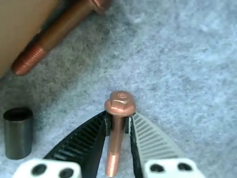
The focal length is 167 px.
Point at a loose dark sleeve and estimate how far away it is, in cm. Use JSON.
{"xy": [18, 133], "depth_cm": 11.2}
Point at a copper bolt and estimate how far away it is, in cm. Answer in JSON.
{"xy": [117, 127], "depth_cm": 11.3}
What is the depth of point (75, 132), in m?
0.10
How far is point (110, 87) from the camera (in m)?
0.11
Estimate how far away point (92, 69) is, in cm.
10.7
